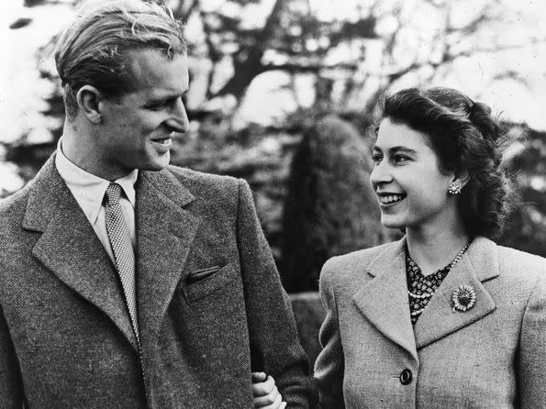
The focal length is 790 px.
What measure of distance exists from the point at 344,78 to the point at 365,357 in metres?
4.15

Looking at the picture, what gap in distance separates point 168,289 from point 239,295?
1.00ft

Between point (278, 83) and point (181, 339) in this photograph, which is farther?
point (278, 83)

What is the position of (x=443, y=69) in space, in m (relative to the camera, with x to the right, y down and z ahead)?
(1.52, -1.21, 7.00)

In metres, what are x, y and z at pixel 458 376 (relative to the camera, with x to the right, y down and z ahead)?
(0.70, 0.65, 2.95)

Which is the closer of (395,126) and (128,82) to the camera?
(128,82)

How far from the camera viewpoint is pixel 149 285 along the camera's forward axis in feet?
8.99

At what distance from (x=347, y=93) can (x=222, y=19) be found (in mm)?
1336

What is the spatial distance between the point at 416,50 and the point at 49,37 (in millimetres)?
3285

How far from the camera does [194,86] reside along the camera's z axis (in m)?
6.11

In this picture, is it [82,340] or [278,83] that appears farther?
[278,83]

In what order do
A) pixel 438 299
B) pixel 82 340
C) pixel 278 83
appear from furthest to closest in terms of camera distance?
pixel 278 83 > pixel 438 299 > pixel 82 340

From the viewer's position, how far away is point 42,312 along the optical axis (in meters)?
2.69

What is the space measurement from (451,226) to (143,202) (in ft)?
4.30

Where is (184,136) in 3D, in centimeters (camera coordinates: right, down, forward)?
(-68, -53, 605)

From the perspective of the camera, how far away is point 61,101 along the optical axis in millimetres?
5345

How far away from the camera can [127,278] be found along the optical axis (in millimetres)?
2779

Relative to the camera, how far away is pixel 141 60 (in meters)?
2.76

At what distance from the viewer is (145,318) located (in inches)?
106

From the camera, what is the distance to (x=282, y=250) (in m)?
5.82

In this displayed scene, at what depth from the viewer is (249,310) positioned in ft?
9.87

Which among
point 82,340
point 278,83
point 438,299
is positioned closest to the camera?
point 82,340

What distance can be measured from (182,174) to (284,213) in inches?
109
